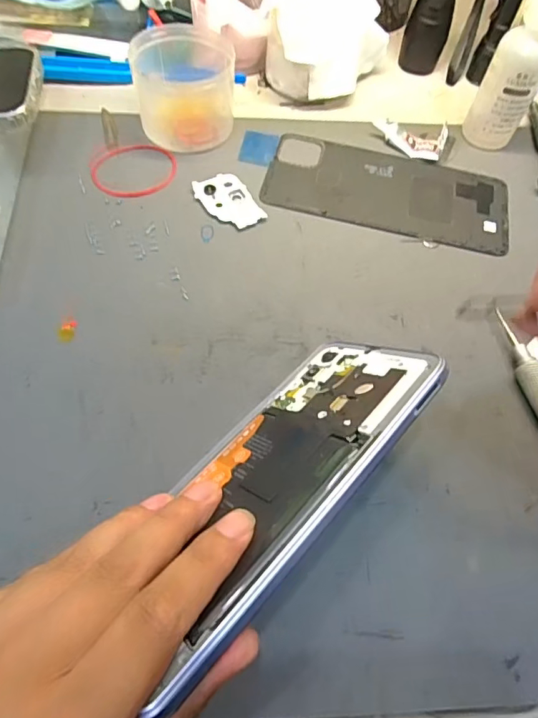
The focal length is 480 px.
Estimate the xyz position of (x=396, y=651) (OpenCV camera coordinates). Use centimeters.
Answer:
(5.0, 11.4, 18.9)

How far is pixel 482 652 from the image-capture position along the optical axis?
0.627ft

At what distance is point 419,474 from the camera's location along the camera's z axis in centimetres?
22.5

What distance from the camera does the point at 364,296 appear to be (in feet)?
0.902

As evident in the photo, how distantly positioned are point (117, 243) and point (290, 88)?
0.189 meters

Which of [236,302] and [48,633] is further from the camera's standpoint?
[236,302]

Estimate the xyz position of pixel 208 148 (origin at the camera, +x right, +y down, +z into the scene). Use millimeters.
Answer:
(-40, -142, 326)

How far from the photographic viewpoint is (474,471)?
0.227 m

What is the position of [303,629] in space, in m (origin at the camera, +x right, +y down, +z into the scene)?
(0.014, 0.107, 0.191)

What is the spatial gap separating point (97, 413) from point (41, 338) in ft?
0.174

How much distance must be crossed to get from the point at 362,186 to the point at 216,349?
155 mm

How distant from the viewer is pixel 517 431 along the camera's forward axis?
0.239 m

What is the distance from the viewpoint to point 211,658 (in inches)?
5.50

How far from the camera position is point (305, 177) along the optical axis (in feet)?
1.042

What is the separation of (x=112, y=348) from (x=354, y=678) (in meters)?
0.180

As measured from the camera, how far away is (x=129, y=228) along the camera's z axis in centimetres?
28.6

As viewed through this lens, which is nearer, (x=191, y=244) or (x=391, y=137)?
(x=191, y=244)

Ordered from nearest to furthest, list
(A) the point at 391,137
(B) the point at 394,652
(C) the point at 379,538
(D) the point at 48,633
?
(D) the point at 48,633 → (B) the point at 394,652 → (C) the point at 379,538 → (A) the point at 391,137

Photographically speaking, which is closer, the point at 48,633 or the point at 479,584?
the point at 48,633

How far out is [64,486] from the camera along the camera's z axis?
0.693ft

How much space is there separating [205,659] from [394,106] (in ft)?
1.266

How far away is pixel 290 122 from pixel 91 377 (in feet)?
0.783

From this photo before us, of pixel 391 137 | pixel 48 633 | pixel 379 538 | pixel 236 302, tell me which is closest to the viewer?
pixel 48 633
